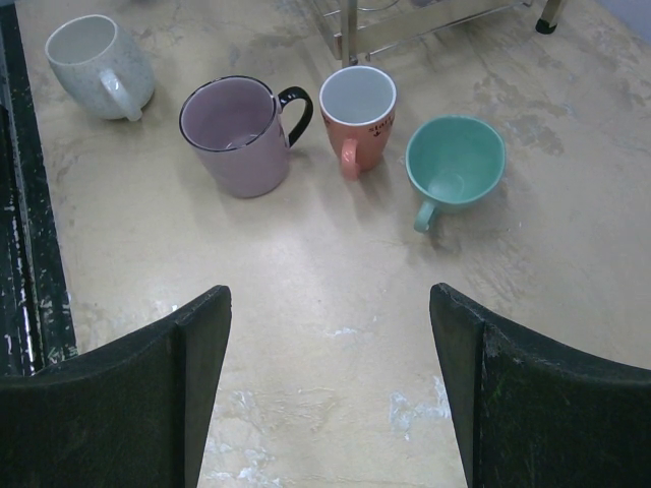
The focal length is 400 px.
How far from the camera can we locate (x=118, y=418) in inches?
2.83

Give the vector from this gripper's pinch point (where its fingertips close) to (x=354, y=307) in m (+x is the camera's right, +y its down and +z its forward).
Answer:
(0.021, 0.037, 0.216)

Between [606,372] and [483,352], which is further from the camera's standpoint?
[483,352]

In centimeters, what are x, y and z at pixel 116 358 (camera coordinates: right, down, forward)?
(-4.5, 2.3, 8.2)

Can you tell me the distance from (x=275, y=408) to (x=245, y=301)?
0.10 metres

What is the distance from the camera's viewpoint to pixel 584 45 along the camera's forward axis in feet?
1.54

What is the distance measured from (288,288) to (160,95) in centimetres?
31.0

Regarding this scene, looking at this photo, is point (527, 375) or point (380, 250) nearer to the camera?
point (527, 375)

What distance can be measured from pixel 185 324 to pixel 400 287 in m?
0.28

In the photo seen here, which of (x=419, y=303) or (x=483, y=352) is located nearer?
(x=483, y=352)

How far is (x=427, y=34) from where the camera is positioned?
0.50m

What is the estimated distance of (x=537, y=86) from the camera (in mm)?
451

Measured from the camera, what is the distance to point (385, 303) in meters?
0.36

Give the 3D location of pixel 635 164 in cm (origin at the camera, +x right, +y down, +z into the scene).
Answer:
(30.8, -8.7, 40.1)

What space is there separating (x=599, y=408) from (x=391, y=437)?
0.29 metres

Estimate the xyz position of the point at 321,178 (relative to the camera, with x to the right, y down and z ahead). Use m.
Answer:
(-0.011, -0.075, 0.424)

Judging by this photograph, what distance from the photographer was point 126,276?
39.8 cm

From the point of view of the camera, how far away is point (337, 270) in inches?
15.01

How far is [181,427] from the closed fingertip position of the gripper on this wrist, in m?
0.07

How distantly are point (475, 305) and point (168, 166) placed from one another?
1.363ft

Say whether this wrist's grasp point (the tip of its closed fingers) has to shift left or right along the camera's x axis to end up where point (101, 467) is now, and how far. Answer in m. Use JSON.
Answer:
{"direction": "left", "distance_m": 0.039}

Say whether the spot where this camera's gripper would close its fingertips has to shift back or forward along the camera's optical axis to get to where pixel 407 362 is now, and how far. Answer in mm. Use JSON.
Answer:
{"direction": "forward", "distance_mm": 193}

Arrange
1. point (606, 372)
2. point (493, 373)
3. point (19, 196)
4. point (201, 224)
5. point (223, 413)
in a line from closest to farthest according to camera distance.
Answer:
point (606, 372)
point (493, 373)
point (223, 413)
point (201, 224)
point (19, 196)

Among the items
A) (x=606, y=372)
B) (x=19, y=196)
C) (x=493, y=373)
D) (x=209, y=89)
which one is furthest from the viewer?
(x=19, y=196)

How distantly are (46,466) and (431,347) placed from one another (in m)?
0.32

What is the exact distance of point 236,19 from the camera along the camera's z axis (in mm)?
539

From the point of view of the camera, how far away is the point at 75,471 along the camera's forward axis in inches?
2.54
